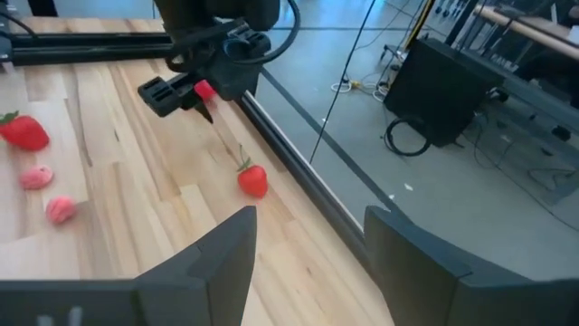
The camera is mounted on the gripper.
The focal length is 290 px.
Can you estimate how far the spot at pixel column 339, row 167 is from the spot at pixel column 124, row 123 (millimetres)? 1484 millimetres
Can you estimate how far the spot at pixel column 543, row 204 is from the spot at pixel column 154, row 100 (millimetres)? 2575 millimetres
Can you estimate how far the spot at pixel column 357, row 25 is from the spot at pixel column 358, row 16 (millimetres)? 360 millimetres
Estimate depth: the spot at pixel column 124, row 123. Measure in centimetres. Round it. 43 centimetres
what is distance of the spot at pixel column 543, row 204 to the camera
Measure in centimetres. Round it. 201 centimetres
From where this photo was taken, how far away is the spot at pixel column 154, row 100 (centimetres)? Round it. 34 centimetres
